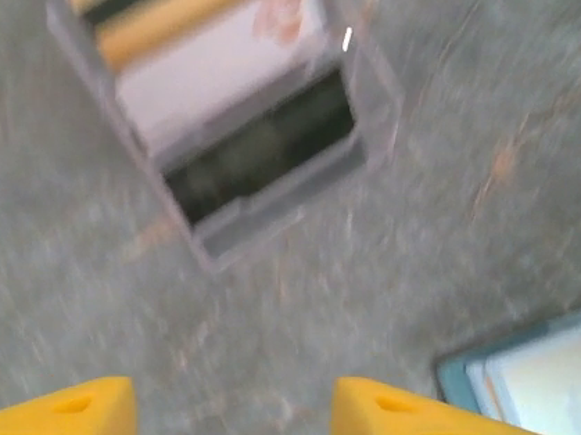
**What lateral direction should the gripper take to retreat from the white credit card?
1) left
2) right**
2) right

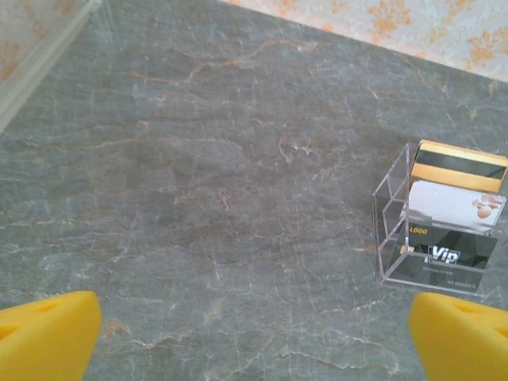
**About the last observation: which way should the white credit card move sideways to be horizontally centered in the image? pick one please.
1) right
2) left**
2) left

